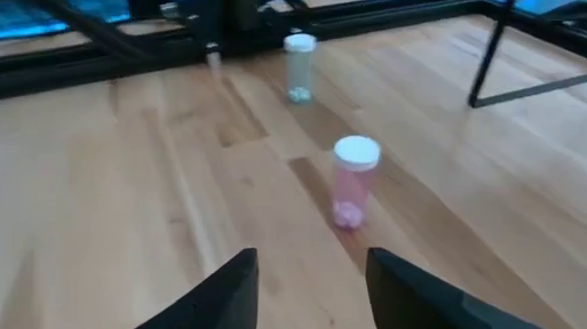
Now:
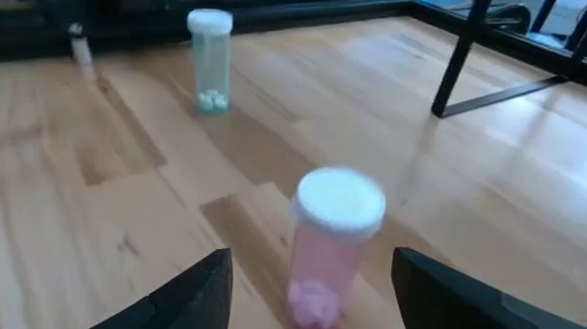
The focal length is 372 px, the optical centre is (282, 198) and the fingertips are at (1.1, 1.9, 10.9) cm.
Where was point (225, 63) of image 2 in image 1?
[308, 69]
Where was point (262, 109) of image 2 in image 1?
[333, 100]
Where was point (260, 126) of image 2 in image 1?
[330, 112]
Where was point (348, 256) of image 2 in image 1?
[361, 181]
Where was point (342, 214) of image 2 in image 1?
[357, 157]
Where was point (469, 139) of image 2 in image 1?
[496, 127]
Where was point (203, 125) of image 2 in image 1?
[292, 111]
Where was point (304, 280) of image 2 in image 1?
[342, 201]
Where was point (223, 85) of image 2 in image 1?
[306, 84]
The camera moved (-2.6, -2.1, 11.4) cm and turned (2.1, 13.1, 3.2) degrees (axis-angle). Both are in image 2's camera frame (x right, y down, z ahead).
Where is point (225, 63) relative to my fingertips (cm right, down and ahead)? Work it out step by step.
Same point in image 1: (308, 69)
Lens distortion: small
Corrected for the turn = (308, 69) rotated by (-2.1, -13.1, -3.2) degrees = (216, 84)
Parallax in y = 84 − 63 = 21 px
Pixels from centre = 84 − 198 = -114 px
Depth = (focal length × move down − pixels from centre × move ahead) ÷ parallax = (372 × (-2.1) − (-114) × 11.4) ÷ 21 = (-781.2 − (-1299.6)) ÷ 21 = 518.4 ÷ 21 = 24.7 cm
Right of the camera = (x − centre x) × depth ÷ focal length = (225 − 282) × 24.7 ÷ 372 = -3.8 cm
Down from the camera = (y − centre y) × depth ÷ focal length = (63 − 198) × 24.7 ÷ 372 = -9.0 cm
Offset = (right, down, depth) − fingertips = (-3.8, -9.0, 24.7) − (1.1, 1.9, 10.9) = (-4.9, -10.9, 13.8) cm
Would closing now pinch that exact spot? no
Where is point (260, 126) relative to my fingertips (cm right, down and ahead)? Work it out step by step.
Same point in image 1: (330, 112)
Lens distortion: small
Corrected for the turn = (330, 112) rotated by (-2.1, -13.1, -3.2) degrees = (240, 126)
Parallax in x = 240 − 260 = -20 px
Pixels from centre = 240 − 282 = -42 px
Depth = (focal length × move right − pixels from centre × move ahead) ÷ parallax = (372 × (-2.6) − (-42) × 11.4) ÷ (-20) = (-967.2 − (-478.8)) ÷ (-20) = -488.4 ÷ (-20) = 24.4 cm
Right of the camera = (x − centre x) × depth ÷ focal length = (260 − 282) × 24.4 ÷ 372 = -1.4 cm
Down from the camera = (y − centre y) × depth ÷ focal length = (126 − 198) × 24.4 ÷ 372 = -4.7 cm
Offset = (right, down, depth) − fingertips = (-1.4, -4.7, 24.4) − (1.1, 1.9, 10.9) = (-2.5, -6.6, 13.5) cm
Would closing now pinch that exact spot? no
